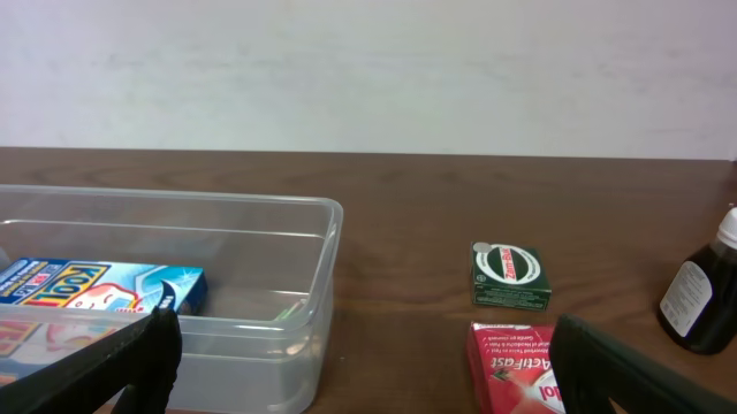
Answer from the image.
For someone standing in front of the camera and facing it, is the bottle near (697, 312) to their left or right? Left.
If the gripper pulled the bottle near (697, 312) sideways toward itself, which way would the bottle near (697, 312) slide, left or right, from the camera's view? Left.
